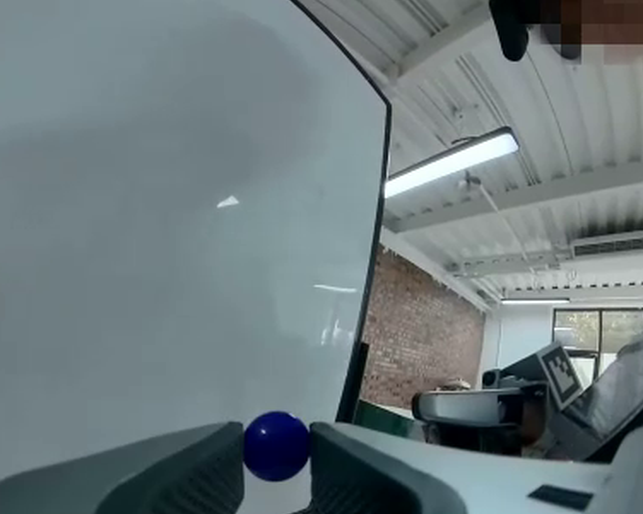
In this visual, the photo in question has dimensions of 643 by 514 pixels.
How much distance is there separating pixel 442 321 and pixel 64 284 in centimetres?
536.2

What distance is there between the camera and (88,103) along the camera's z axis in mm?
188

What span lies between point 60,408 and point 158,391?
0.105 m

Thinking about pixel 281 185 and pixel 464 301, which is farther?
pixel 464 301

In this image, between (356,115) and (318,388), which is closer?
(318,388)

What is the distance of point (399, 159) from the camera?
2.832 m

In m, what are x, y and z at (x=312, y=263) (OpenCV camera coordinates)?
(-0.015, 0.011, 0.418)

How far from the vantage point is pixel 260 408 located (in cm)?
32.1

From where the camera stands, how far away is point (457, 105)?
2.000 m

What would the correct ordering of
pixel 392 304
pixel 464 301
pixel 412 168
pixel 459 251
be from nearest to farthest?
1. pixel 412 168
2. pixel 392 304
3. pixel 459 251
4. pixel 464 301

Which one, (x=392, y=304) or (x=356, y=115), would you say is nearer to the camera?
(x=356, y=115)

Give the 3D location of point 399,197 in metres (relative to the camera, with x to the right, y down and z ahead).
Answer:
(1.067, -0.823, 3.530)

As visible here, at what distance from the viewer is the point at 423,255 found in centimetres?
443.3

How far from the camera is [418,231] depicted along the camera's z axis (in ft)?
12.702

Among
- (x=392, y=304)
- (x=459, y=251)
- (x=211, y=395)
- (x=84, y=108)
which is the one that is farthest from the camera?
(x=459, y=251)

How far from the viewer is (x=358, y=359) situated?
1.580 feet

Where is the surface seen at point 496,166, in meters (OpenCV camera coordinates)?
(1.883, -0.993, 2.535)

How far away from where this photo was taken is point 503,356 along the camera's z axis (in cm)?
525.4

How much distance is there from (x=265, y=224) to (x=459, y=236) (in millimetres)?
4434

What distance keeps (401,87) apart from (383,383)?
353.4cm

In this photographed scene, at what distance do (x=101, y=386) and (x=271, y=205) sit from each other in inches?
12.18

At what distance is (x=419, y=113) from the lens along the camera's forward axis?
7.147 feet

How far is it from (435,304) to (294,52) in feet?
15.915
